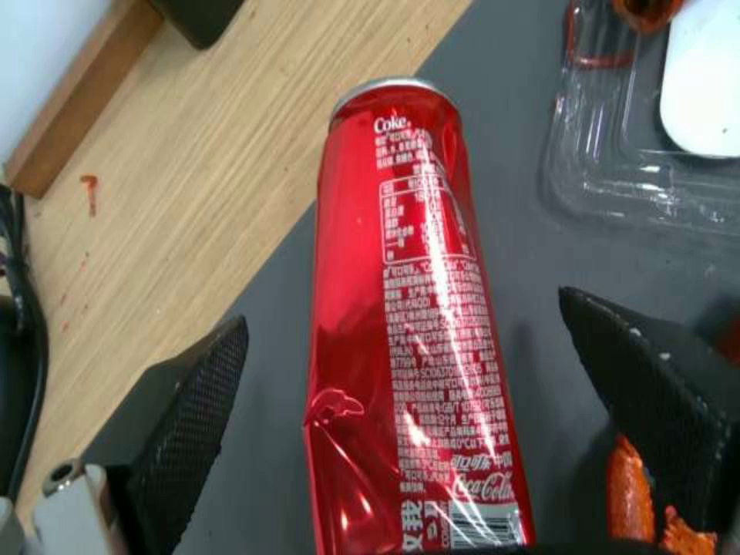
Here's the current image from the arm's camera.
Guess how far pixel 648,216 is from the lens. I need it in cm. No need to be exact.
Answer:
As far as I can tell, pixel 648,216 is 14 cm from the camera.
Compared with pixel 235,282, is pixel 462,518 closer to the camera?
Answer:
Yes
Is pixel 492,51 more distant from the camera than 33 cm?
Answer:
No
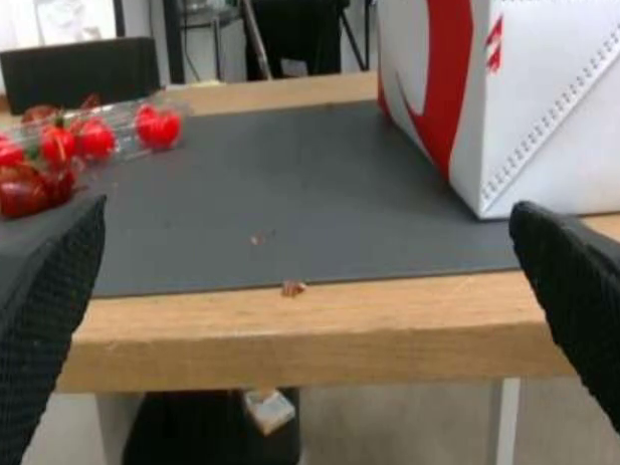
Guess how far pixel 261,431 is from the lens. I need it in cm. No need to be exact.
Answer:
As far as I can tell, pixel 261,431 is 126 cm from the camera.
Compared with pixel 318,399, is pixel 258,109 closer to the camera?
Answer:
Yes
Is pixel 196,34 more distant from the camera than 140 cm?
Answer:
Yes
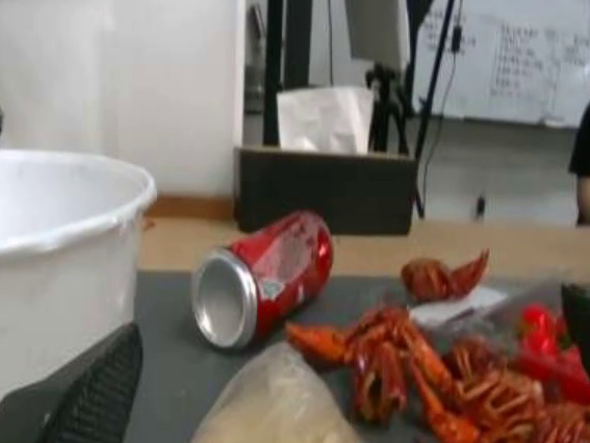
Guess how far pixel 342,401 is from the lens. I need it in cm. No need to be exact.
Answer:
As far as I can tell, pixel 342,401 is 31 cm from the camera.
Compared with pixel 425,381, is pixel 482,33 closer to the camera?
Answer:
No
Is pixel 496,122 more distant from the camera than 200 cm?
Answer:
Yes
